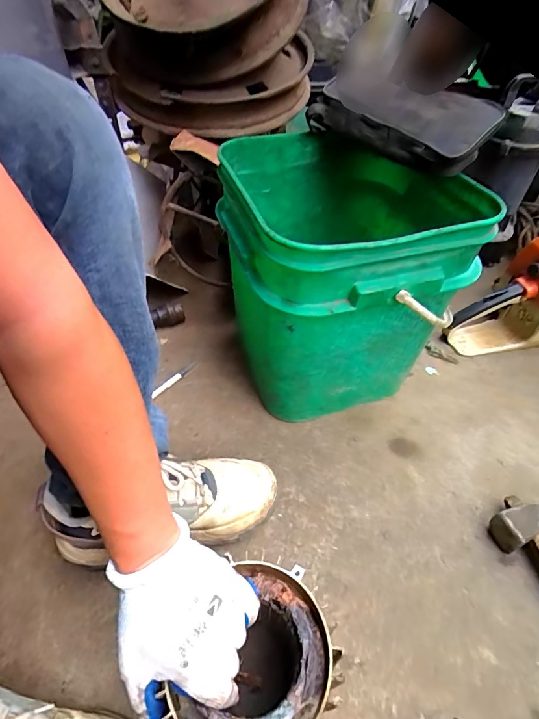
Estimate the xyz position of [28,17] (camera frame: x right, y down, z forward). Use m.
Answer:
(-0.354, -0.502, 0.575)

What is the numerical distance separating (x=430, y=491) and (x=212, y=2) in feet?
2.292

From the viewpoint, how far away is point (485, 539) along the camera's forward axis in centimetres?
49.0

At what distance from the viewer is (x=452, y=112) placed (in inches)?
15.69

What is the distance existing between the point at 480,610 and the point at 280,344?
37.9 centimetres

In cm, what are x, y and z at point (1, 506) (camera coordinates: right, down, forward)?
(-38.3, 20.9, 55.9)

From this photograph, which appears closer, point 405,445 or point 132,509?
point 132,509

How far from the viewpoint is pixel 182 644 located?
283 millimetres

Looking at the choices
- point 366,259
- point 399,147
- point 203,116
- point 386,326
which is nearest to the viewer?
point 366,259

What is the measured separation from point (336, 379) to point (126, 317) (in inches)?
12.53

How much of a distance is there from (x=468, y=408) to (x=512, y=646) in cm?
31.2

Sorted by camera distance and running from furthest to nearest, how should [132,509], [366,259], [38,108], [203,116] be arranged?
1. [203,116]
2. [366,259]
3. [132,509]
4. [38,108]

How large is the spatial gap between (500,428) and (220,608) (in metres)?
0.492

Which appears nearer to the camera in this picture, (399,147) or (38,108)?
(38,108)

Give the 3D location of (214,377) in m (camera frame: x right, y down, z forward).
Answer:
(-0.097, 0.032, 0.695)

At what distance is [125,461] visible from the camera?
0.280 m

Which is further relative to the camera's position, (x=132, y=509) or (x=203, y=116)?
(x=203, y=116)

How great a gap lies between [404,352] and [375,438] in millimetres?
143

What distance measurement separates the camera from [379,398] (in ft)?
2.071

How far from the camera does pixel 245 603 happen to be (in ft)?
1.064

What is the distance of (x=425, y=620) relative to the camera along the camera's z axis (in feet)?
1.440

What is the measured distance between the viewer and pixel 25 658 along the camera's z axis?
0.431 metres

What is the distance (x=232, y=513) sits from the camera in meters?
0.484
